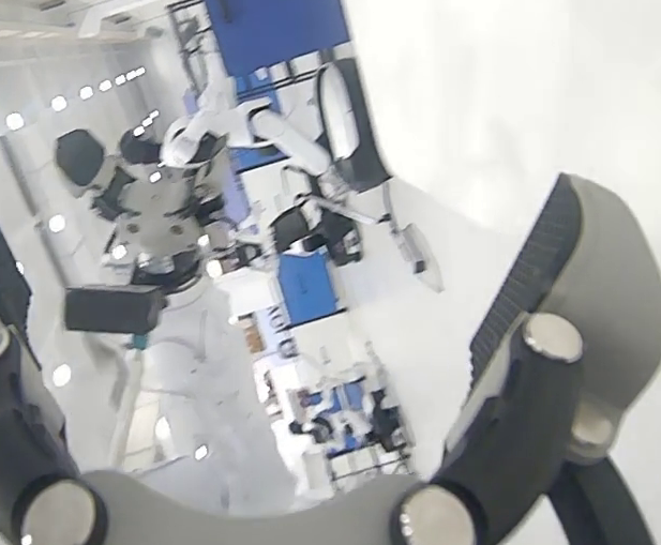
Tell me the distance from the viewpoint to the point at (96, 414). In centimeters, please. Tell me briefly. Looks like 594.7 cm.
Does the point at (564, 104) or the point at (68, 112) sit farther from the camera? Tell me briefly. Probably the point at (68, 112).
Checking: how far is the point at (403, 149) from my camera right now in centimeters? Tell me briefly. 63.2 cm or so.
